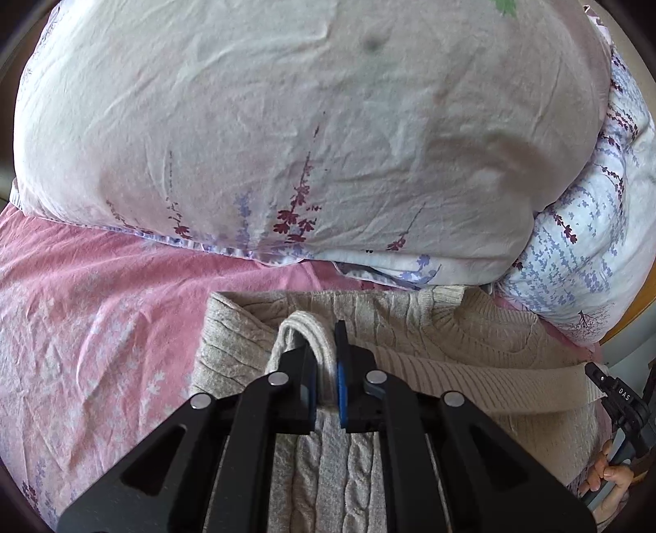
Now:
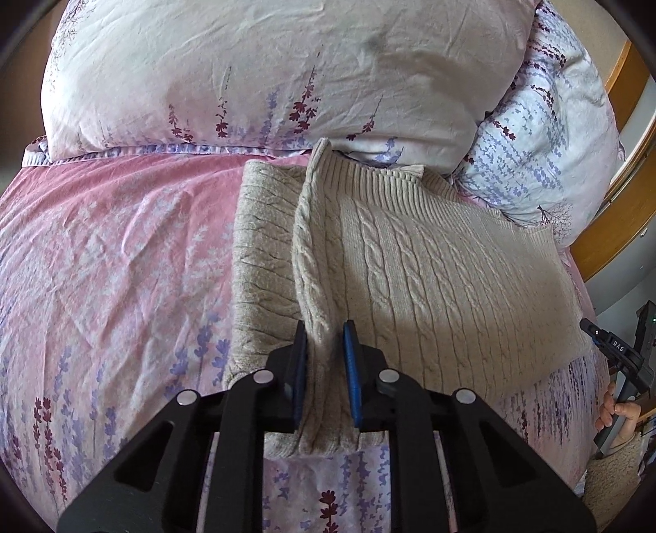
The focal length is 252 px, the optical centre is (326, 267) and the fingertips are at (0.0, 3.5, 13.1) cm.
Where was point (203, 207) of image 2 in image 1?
[161, 342]
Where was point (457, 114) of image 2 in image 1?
[521, 217]
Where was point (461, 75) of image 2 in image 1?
[542, 166]
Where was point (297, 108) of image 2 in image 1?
[284, 219]
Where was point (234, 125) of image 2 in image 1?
[198, 230]
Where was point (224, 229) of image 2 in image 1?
[183, 382]
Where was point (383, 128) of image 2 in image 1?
[418, 248]
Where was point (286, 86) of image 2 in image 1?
[262, 186]
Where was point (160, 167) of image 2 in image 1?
[120, 262]
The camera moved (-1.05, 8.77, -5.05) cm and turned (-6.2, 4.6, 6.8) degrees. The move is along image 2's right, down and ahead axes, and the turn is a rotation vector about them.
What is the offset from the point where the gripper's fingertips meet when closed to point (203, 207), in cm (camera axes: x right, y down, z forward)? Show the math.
Match in image 1: (161, 342)
Lens distortion: too large to triangulate
Depth by eye ~ 16.7 cm
Right of the camera ~ -9.1 cm
Down from the camera ~ -4.5 cm
Offset = (right, down, depth) - fingertips = (-9.1, -4.5, 16.7) - (0.0, 3.5, 13.1) = (-9.1, -8.0, 3.6) cm
Would the fingertips close on that exact spot? no
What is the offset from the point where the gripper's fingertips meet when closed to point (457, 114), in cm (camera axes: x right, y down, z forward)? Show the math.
Match in image 1: (521, 217)
Lens distortion: too large to triangulate
Depth by eye ~ 19.1 cm
Right of the camera ~ 13.0 cm
Down from the camera ~ -15.2 cm
Offset = (right, down, depth) - fingertips = (13.0, -15.2, 19.1) - (0.0, 3.5, 13.1) = (13.0, -18.7, 6.0) cm
Would the fingertips close on that exact spot? no
